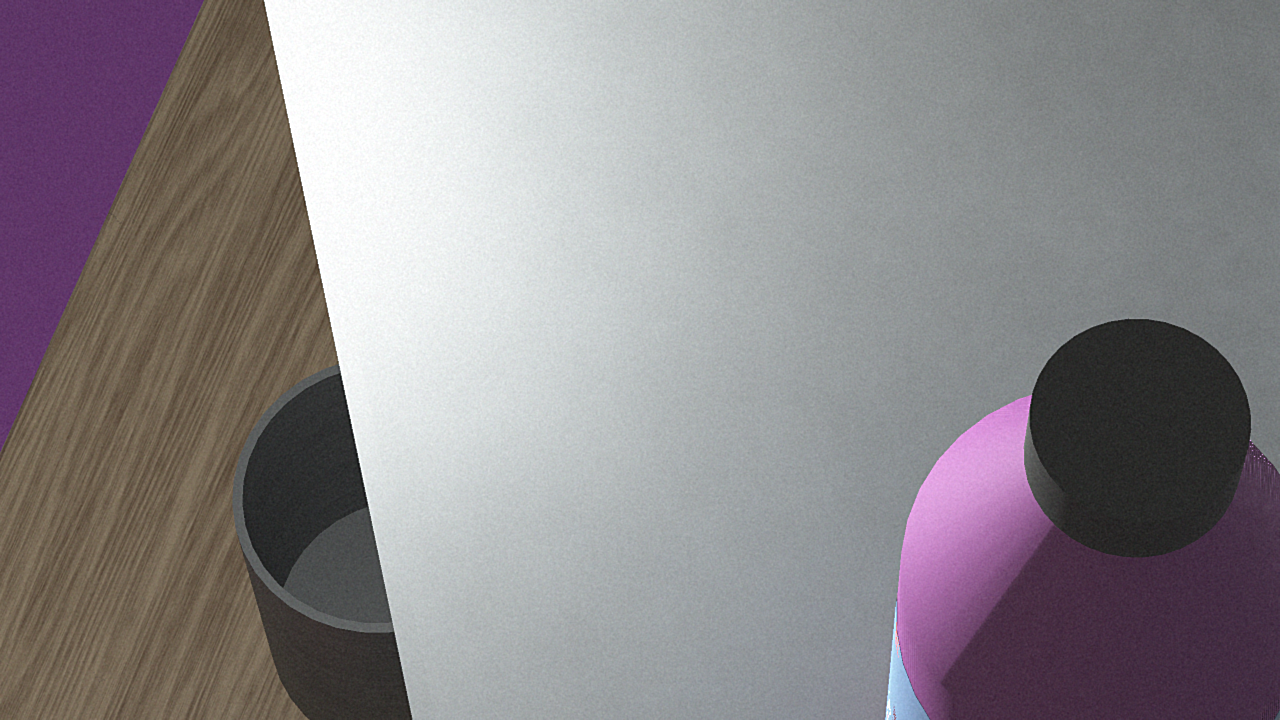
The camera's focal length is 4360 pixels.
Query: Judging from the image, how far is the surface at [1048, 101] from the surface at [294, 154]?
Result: Approximately 27.0 inches.
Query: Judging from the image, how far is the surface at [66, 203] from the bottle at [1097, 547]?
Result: Approximately 76.8 inches.
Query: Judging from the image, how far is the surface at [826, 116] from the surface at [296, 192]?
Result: Approximately 26.4 inches.
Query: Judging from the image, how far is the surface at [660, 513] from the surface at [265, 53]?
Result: Approximately 28.8 inches.
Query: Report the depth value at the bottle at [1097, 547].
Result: Approximately 23.4 inches.
